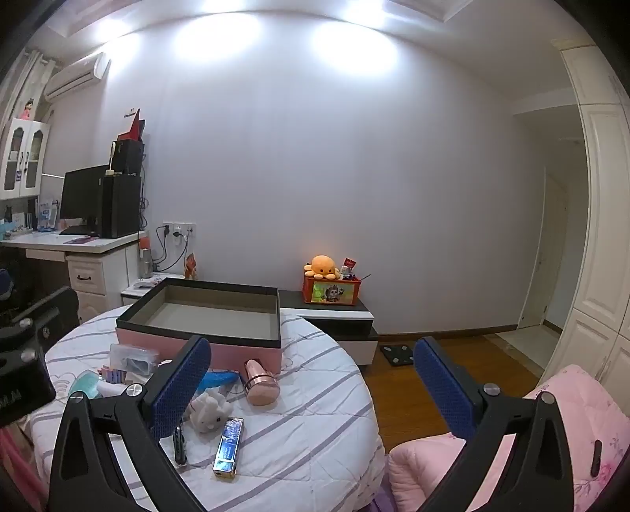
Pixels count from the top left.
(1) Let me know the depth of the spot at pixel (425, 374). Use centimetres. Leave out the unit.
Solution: 8.9
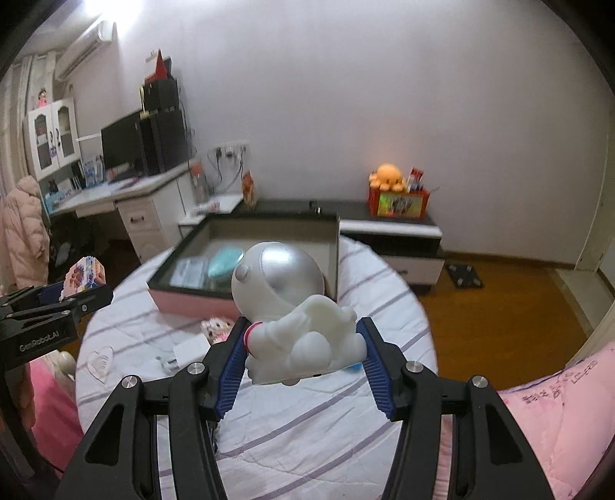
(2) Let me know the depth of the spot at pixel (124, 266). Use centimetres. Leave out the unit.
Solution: 165.8
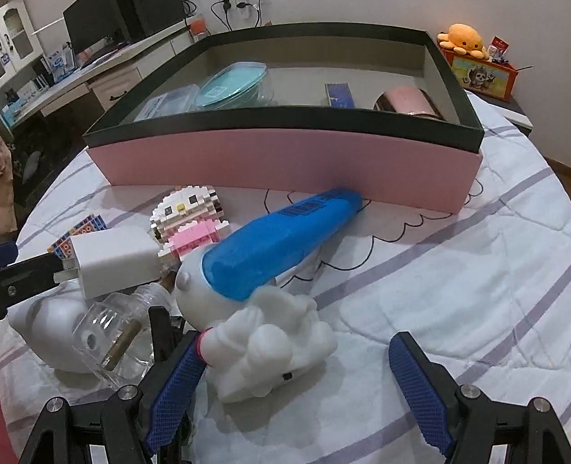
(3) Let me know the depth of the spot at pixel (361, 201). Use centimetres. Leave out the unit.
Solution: 15.8
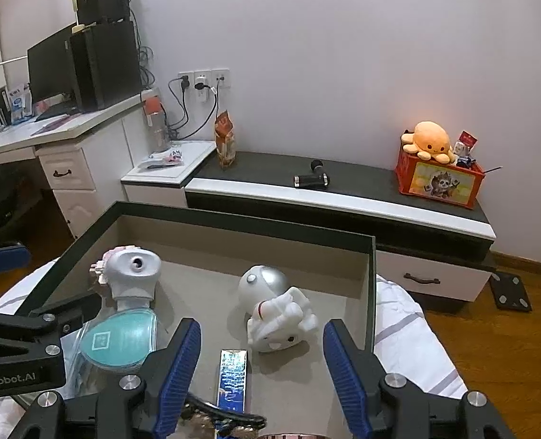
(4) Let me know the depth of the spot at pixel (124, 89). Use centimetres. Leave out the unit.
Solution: 107.4
